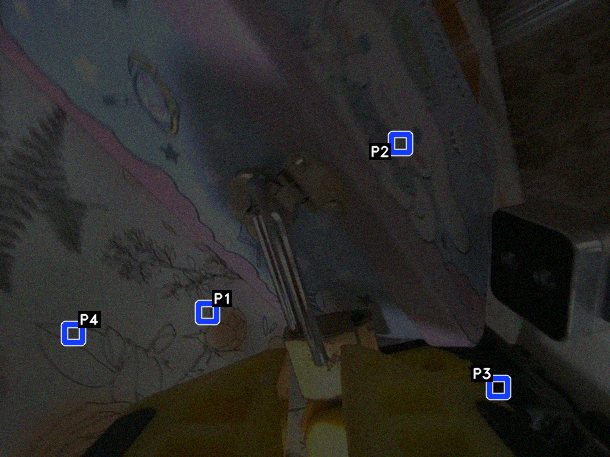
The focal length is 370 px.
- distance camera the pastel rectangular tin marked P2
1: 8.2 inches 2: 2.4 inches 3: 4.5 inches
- 3: 4.5 inches
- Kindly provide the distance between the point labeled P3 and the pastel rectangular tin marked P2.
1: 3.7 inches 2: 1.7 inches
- 1: 3.7 inches
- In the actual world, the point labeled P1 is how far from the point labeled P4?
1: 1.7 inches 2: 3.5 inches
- 1: 1.7 inches
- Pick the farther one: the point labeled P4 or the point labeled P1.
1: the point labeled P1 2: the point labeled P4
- 1: the point labeled P1
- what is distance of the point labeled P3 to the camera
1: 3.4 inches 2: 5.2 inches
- 2: 5.2 inches
